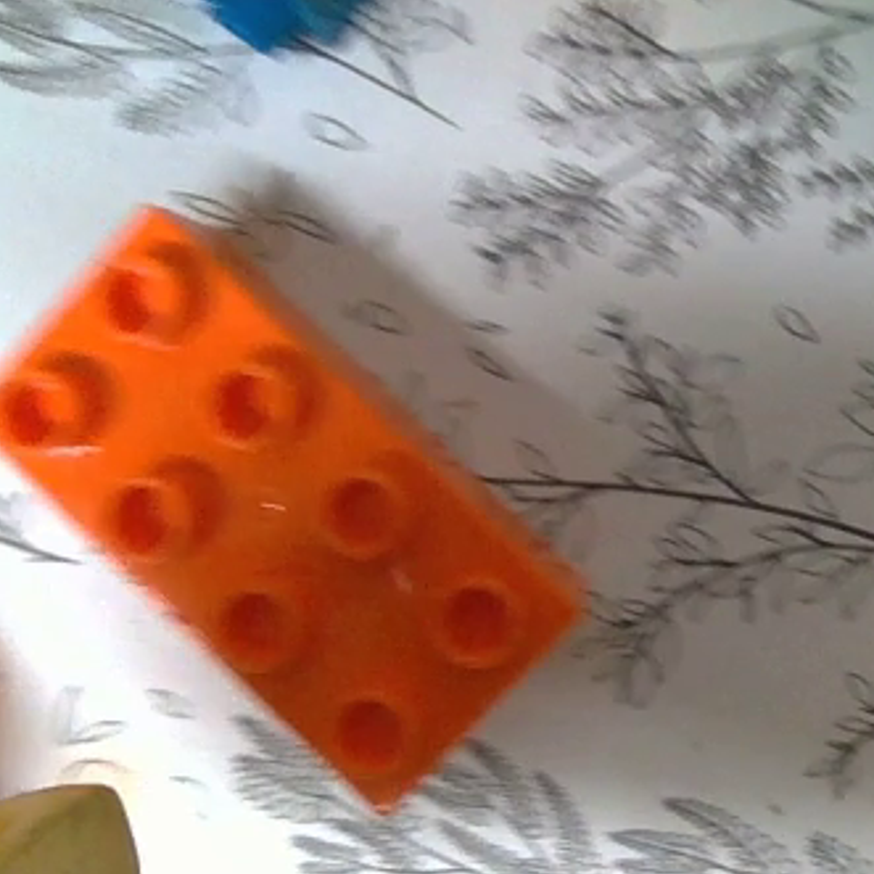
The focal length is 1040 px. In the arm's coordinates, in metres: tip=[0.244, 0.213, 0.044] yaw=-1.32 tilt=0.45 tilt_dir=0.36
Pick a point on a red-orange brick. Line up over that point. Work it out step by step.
Red-orange brick: at (283, 500)
Where the gripper would land: (602, 725)
Error right in the image ≈ -0.032 m
Error up in the image ≈ 0.029 m
Image right, in the arm's axes = (cos(yaw), sin(yaw)) = (cos(-1.32), sin(-1.32)) = (0.248, -0.969)
Image up, in the arm's axes = (-sin(yaw), cos(yaw)) = (0.969, 0.248)
Move = error right × image right + error up × image up = -0.032 × (0.248, -0.969) + 0.029 × (0.969, 0.248) = (0.020, 0.038) m
Goal = tip + move = (0.244, 0.213) + (0.020, 0.038) = (0.264, 0.251) m
Distance to move = √(0.020² + 0.038²) = 0.043 m
Already lined up (within 0.02 m)? 0.043 ≥ 0.02, so no
